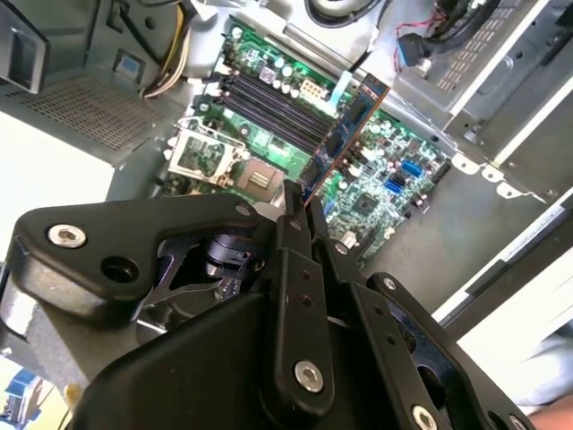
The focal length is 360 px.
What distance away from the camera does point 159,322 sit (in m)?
0.29

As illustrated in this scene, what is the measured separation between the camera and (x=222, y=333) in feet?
0.23

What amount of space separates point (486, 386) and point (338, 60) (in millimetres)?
295

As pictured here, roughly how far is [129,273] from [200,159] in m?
0.30

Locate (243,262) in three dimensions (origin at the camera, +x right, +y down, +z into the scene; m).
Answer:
(-0.014, 0.015, 0.114)

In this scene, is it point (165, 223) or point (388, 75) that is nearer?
point (165, 223)

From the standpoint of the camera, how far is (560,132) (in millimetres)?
252

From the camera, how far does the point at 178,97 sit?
33.7 centimetres

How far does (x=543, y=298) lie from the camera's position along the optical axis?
454 millimetres

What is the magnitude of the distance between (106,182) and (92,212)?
156mm

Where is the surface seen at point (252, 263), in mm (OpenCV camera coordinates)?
(-11, 16, 114)

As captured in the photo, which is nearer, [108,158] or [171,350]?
[171,350]

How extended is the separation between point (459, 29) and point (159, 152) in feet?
0.83

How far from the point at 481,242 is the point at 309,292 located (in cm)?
23.8

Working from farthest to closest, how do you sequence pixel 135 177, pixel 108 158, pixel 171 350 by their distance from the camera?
1. pixel 135 177
2. pixel 108 158
3. pixel 171 350

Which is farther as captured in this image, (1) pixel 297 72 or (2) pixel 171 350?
(1) pixel 297 72

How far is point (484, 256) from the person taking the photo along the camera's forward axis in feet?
0.87

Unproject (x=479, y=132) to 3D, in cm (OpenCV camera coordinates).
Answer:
(18.7, -8.0, 33.9)

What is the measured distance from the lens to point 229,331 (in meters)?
0.07

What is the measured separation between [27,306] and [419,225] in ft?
1.13

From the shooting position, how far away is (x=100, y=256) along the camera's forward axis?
6.9 cm

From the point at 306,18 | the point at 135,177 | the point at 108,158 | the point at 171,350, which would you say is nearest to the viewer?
the point at 171,350

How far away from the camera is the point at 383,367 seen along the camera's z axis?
7.1 centimetres
